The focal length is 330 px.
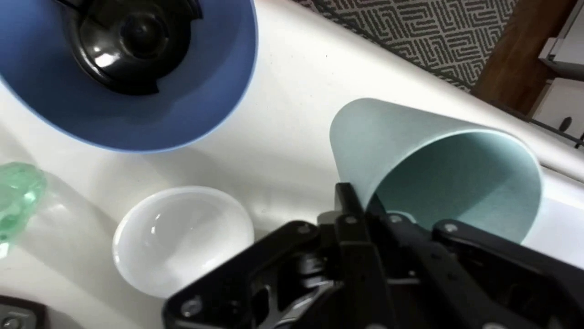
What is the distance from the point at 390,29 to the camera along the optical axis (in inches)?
56.01

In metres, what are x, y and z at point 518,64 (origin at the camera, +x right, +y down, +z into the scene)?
(1.168, -0.534, 1.747)

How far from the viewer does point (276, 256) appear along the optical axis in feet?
0.343

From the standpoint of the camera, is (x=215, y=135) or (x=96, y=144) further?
(x=215, y=135)

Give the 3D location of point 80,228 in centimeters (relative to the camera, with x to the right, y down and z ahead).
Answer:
(-21.3, 6.2, 33.5)

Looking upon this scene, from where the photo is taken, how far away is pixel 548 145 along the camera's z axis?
498 mm

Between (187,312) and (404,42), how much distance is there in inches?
62.52

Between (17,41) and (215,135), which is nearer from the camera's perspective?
(17,41)

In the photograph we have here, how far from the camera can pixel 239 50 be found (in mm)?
283

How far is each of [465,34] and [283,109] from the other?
5.095 ft

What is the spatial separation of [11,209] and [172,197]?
0.120 metres

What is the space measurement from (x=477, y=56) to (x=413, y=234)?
183.5 centimetres

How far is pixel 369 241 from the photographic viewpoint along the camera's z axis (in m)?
0.107

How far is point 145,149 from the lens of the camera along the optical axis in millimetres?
264

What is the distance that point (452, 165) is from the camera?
0.198m

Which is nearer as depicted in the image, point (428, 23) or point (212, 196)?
point (212, 196)

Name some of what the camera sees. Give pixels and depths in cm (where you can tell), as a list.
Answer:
- pale blue-green cup [378, 133]
- dark blue bowl [219, 91]: 29.3 cm
- white bowl [182, 238]: 37.7 cm

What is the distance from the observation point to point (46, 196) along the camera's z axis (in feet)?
1.021
